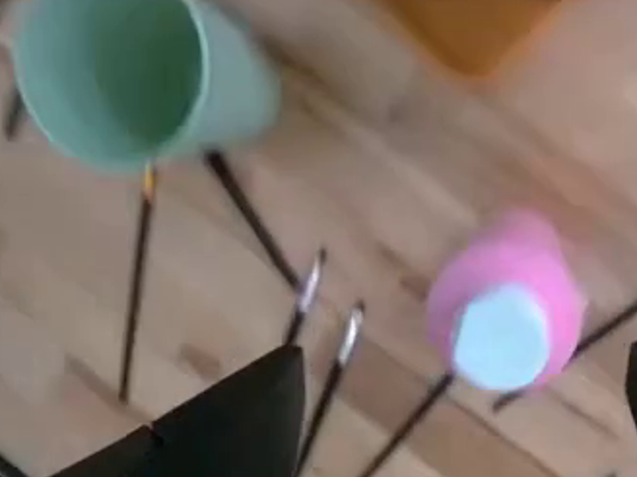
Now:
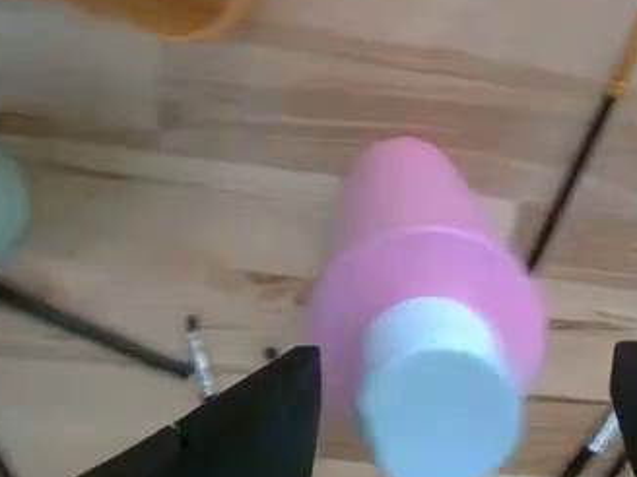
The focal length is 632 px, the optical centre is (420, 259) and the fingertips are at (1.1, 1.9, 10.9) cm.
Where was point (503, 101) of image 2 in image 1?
[615, 225]
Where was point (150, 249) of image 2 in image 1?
[328, 190]
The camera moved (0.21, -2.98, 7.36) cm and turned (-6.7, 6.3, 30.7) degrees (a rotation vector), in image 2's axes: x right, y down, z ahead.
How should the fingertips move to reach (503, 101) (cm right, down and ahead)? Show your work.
Same point in image 1: (615, 225)
Lens distortion: small
Corrected for the turn = (615, 225) rotated by (6.7, -6.3, -30.7) degrees = (484, 78)
Disparity in y = 78 − 101 = -23 px
Pixels from centre = 78 − 259 = -181 px
Depth = (focal length × move down − pixels from centre × move ahead) ÷ disparity = (632 × (-2.98) − (-181) × 7.36) ÷ (-23) = (-1883.36 − (-1332.16)) ÷ (-23) = -551.2 ÷ (-23) = 24.0 cm
Right of the camera = (x − centre x) × depth ÷ focal length = (503 − 420) × 24.0 ÷ 632 = 3.2 cm
Down from the camera = (y − centre y) × depth ÷ focal length = (101 − 259) × 24.0 ÷ 632 = -6.0 cm
From the fingertips = (right, down, depth) − fingertips = (3.2, -6.0, 24.0) − (1.1, 1.9, 10.9) = (2.1, -7.9, 13.1) cm
Between the fingers? no
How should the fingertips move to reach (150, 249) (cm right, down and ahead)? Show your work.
Same point in image 1: (328, 190)
Lens distortion: small
Corrected for the turn = (328, 190) rotated by (6.7, -6.3, -30.7) degrees = (214, 193)
Disparity in x = 214 − 150 = 64 px
Pixels from centre = 214 − 420 = -206 px
Depth = (focal length × move right − pixels from centre × move ahead) ÷ disparity = (632 × 0.21 − (-206) × 7.36) ÷ 64 = (132.72 − (-1516.16)) ÷ 64 = 1648.88 ÷ 64 = 25.8 cm
Right of the camera = (x − centre x) × depth ÷ focal length = (150 − 420) × 25.8 ÷ 632 = -11.0 cm
Down from the camera = (y − centre y) × depth ÷ focal length = (249 − 259) × 25.8 ÷ 632 = -0.4 cm
From the fingertips = (right, down, depth) − fingertips = (-11.0, -0.4, 25.8) − (1.1, 1.9, 10.9) = (-12.1, -2.3, 14.9) cm
Between the fingers? no
